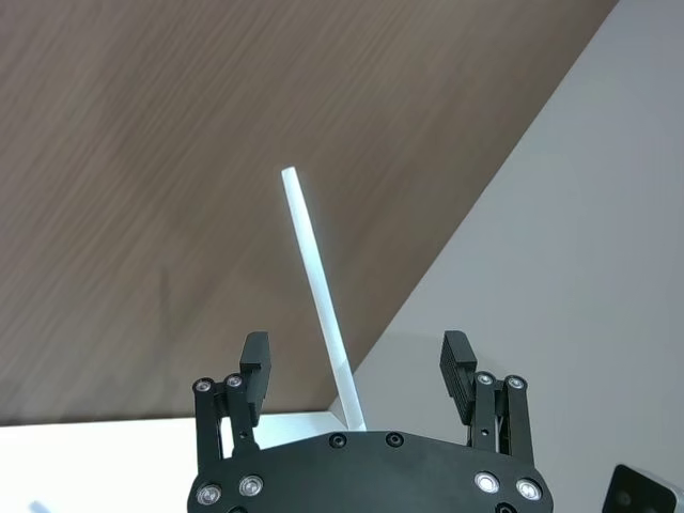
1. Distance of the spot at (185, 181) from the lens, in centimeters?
32.2 centimeters
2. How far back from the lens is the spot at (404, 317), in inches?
29.0 inches
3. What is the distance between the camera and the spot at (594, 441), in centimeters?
54.3 centimeters
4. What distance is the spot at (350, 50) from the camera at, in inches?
14.6 inches
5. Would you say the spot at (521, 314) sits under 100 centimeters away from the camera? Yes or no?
yes
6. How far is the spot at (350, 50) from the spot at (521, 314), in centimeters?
46.3 centimeters
